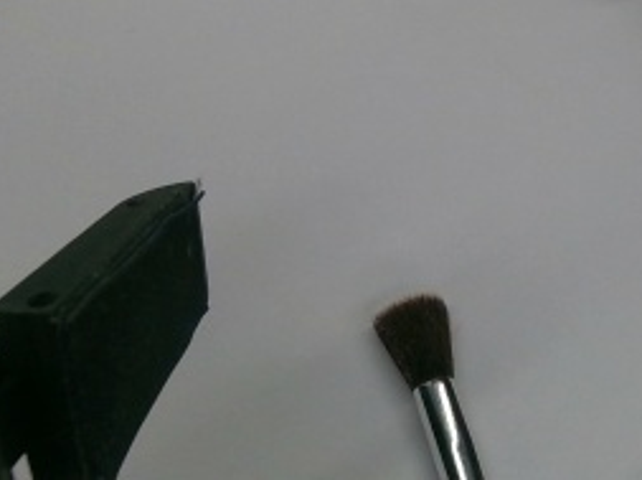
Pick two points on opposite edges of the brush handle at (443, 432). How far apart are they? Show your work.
Actual size ≈ 1.3 cm
Edge pixels: (427, 438), (466, 426)
Size in the image = √((466 - 427)² + (438 - 426)²) = 41 px
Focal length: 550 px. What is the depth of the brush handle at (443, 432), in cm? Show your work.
Depth = focal length × actual size / size in the image = 550 × 1.3 / 41 = 17.4 cm
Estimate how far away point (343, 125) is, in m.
0.270
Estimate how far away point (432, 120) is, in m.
0.275
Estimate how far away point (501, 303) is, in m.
0.207
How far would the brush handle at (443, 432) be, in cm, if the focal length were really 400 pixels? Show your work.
Depth = focal length × actual size / size in the image = 400 × 1.3 / 41 = 12.7 cm
